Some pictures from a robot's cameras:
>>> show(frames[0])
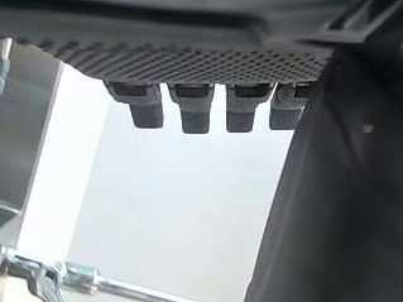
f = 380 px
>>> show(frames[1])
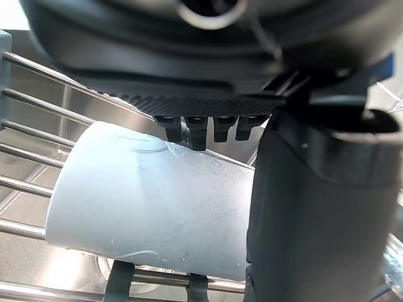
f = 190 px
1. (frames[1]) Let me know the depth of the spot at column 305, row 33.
Approximately 4.1 centimetres
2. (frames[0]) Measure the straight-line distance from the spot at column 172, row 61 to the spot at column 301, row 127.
Approximately 3.0 centimetres
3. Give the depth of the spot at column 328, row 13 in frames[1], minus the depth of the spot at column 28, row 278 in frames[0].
-45.0 centimetres
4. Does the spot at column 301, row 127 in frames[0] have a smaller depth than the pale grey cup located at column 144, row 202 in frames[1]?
Yes
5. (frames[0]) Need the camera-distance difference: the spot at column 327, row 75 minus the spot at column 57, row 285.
Approximately -42.4 centimetres
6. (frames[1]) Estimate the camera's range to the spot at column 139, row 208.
Approximately 9.0 centimetres
